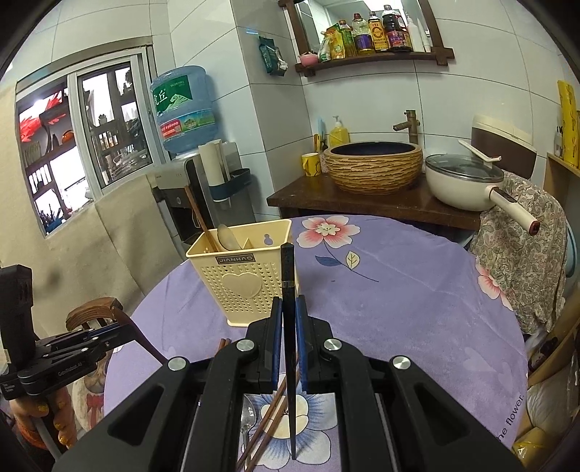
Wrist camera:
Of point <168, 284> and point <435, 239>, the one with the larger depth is point <168, 284>.
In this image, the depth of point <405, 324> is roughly 0.286 m.
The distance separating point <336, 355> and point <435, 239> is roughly 0.474 m.
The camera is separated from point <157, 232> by 0.998 m.
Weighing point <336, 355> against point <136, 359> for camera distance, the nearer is point <336, 355>.
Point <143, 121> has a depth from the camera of 0.820 m.
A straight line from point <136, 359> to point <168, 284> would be 0.222 m long.
